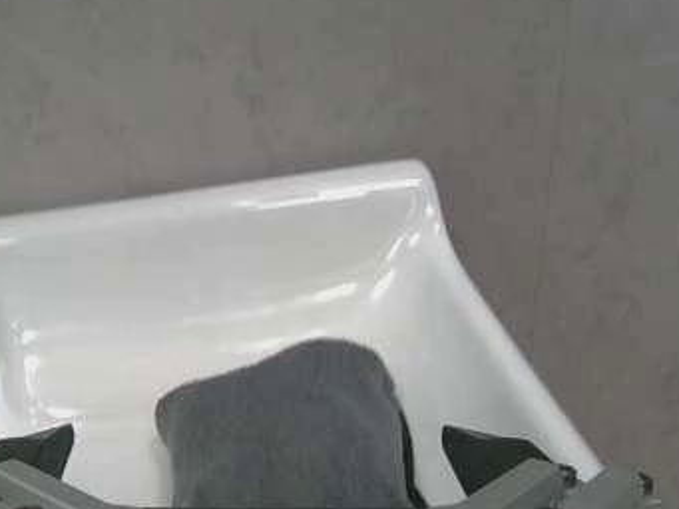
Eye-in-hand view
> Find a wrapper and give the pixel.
Not found.
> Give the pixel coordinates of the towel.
<291, 412>
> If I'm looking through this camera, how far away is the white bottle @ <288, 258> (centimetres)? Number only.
White bottle not found.
